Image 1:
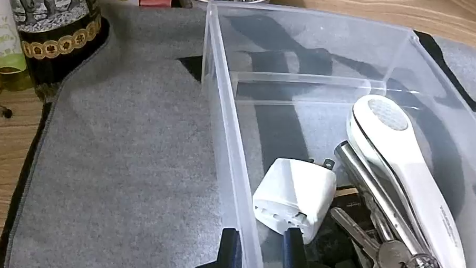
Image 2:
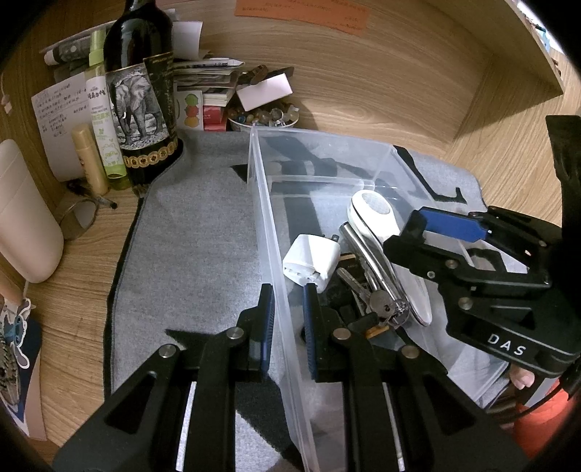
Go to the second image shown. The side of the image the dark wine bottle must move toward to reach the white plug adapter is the right.
